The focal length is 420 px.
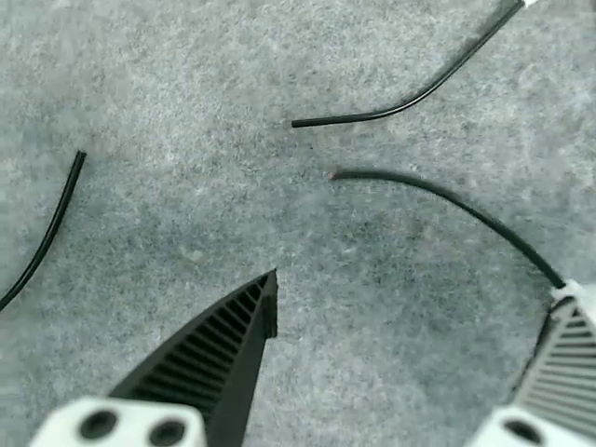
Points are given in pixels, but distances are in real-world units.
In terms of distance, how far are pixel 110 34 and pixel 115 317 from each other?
15.1cm

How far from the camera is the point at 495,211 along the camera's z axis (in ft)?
0.63

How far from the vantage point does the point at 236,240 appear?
207mm

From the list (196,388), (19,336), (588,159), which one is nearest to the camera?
(196,388)

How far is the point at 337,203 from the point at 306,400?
93mm

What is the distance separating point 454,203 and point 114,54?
7.63 inches

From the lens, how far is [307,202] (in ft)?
0.67

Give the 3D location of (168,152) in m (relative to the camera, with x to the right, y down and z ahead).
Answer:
(-0.067, -0.037, 0.218)

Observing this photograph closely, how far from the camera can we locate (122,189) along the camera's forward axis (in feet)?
0.72

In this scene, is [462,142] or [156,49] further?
[156,49]

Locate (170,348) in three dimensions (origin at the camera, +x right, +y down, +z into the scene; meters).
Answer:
(-0.028, 0.028, 0.094)

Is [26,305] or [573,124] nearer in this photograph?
[573,124]

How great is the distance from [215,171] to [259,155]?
0.02 metres

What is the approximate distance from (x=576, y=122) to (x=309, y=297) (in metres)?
0.15

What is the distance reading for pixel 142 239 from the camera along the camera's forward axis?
0.21 m

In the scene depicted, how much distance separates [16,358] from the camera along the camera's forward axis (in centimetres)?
21.9

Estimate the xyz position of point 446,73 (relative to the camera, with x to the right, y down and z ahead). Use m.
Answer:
(0.071, -0.072, 0.202)

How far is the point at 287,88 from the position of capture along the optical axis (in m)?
0.21

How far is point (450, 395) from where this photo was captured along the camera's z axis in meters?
0.19

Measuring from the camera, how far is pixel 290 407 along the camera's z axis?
0.20 metres

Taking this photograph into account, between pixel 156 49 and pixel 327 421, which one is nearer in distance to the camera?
pixel 327 421

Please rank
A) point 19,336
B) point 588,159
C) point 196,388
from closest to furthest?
1. point 196,388
2. point 588,159
3. point 19,336

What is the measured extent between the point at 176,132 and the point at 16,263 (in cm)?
11.0
